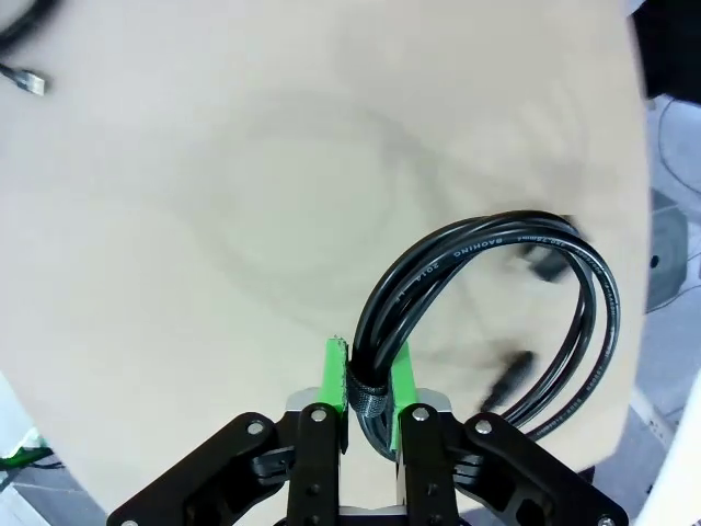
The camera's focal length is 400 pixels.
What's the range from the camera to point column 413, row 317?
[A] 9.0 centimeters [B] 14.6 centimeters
B
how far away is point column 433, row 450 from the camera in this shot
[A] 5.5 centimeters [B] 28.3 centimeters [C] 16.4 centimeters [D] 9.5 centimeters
D
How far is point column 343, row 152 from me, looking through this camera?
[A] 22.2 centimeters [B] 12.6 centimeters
A
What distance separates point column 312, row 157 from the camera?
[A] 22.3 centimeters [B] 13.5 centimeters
A
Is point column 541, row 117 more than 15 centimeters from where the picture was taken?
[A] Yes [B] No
A
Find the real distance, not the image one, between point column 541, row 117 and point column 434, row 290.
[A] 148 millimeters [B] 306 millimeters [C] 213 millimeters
A
